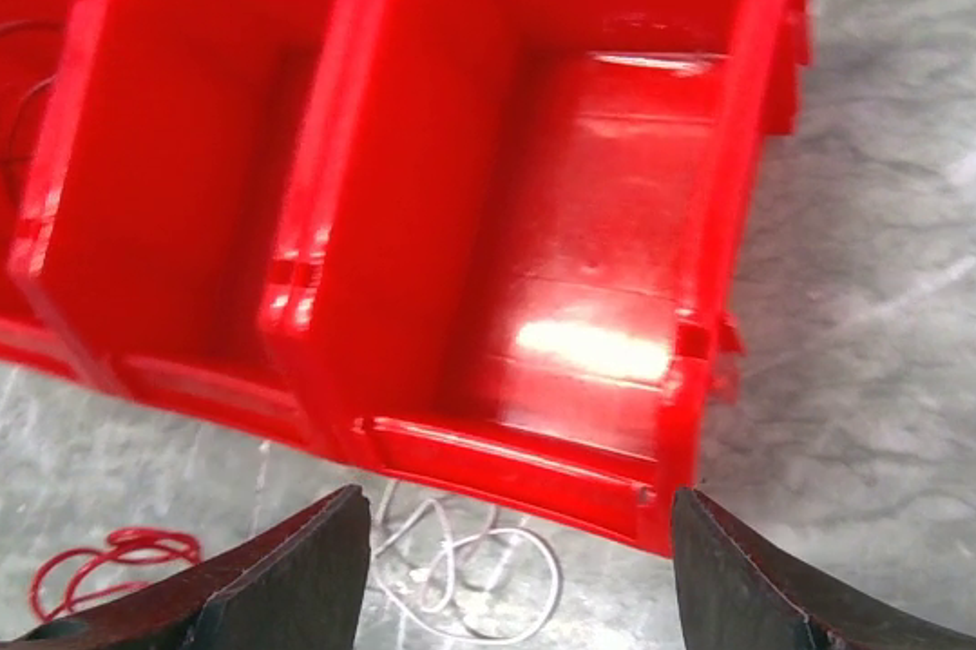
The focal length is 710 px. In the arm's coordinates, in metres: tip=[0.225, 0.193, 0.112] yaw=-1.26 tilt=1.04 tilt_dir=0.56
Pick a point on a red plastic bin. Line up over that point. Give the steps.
Red plastic bin: pixel (524, 169)
Where the gripper would land: (610, 502)
Error right in the picture ≈ -0.044 m
Error up in the picture ≈ 0.123 m
Picture right, in the arm's axes = (cos(yaw), sin(yaw)) = (cos(-1.26), sin(-1.26)) = (0.306, -0.952)
Picture up, in the arm's axes = (-sin(yaw), cos(yaw)) = (0.952, 0.306)
Move = error right · picture right + error up · picture up = -0.044 · (0.306, -0.952) + 0.123 · (0.952, 0.306) = (0.104, 0.080) m
Target = tip + move = (0.225, 0.193) + (0.104, 0.080) = (0.329, 0.273) m
Distance to move = √(0.104² + 0.080²) = 0.131 m
Already lined up (within 0.02 m)? 0.131 ≥ 0.02, so no
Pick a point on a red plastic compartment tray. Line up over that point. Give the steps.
Red plastic compartment tray: pixel (399, 229)
Where the gripper would land: (610, 502)
Error right in the picture ≈ -0.067 m
Error up in the picture ≈ 0.087 m
Picture right, in the arm's axes = (cos(yaw), sin(yaw)) = (cos(-1.26), sin(-1.26)) = (0.306, -0.952)
Picture up, in the arm's axes = (-sin(yaw), cos(yaw)) = (0.952, 0.306)
Move = error right · picture right + error up · picture up = -0.067 · (0.306, -0.952) + 0.087 · (0.952, 0.306) = (0.062, 0.090) m
Target = tip + move = (0.225, 0.193) + (0.062, 0.090) = (0.287, 0.283) m
Distance to move = √(0.062² + 0.090²) = 0.109 m
Already lined up (within 0.02 m)? 0.109 ≥ 0.02, so no
